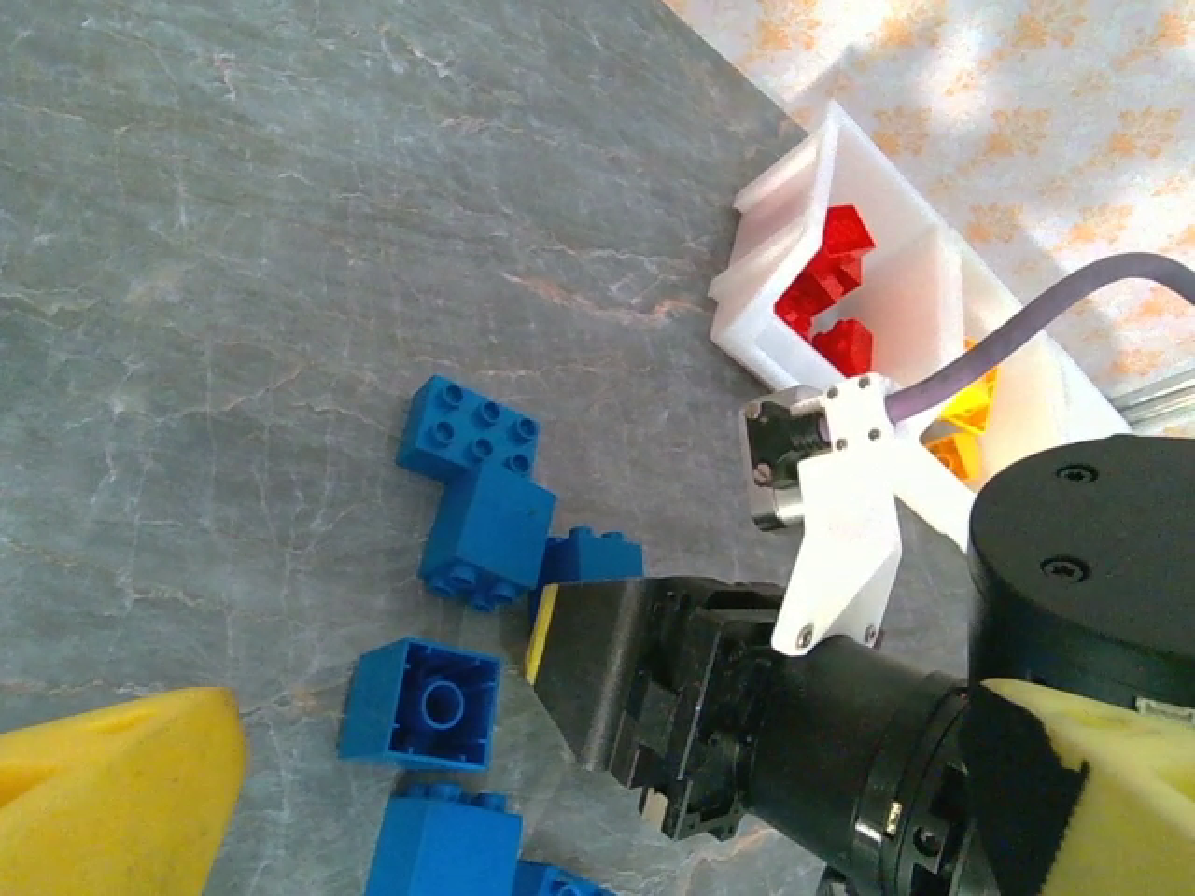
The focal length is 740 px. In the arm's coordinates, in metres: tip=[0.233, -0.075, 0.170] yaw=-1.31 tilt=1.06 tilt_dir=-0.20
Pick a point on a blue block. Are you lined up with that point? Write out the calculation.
Blue block: at (421, 708)
Spot straight below the gripper: (256, 767)
Gap right in the picture ≈ 0.032 m
Gap up in the picture ≈ 0.015 m
Picture right, in the arm's axes = (cos(yaw), sin(yaw)) = (cos(-1.31), sin(-1.31)) = (0.258, -0.966)
Picture up, in the arm's axes = (-sin(yaw), cos(yaw)) = (0.966, 0.258)
Move = gap right × picture right + gap up × picture up = 0.032 × (0.258, -0.966) + 0.015 × (0.966, 0.258) = (0.023, -0.027) m
New position = tip + move = (0.233, -0.075) + (0.023, -0.027) = (0.256, -0.102) m
Length of the move = √(0.023² + (-0.027)²) = 0.035 m
Lined up (within 0.02 m)? 0.035 ≥ 0.02, so no
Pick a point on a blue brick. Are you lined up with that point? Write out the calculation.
Blue brick: at (445, 840)
Spot straight below the gripper: (256, 767)
Gap right in the picture ≈ 0.047 m
Gap up in the picture ≈ -0.019 m
Picture right, in the arm's axes = (cos(yaw), sin(yaw)) = (cos(-1.31), sin(-1.31)) = (0.258, -0.966)
Picture up, in the arm's axes = (-sin(yaw), cos(yaw)) = (0.966, 0.258)
Move = gap right × picture right + gap up × picture up = 0.047 × (0.258, -0.966) + (-0.019) × (0.966, 0.258) = (-0.006, -0.050) m
New position = tip + move = (0.233, -0.075) + (-0.006, -0.050) = (0.227, -0.125) m
Length of the move = √((-0.006)² + (-0.050)²) = 0.050 m
Lined up (within 0.02 m)? 0.050 ≥ 0.02, so no
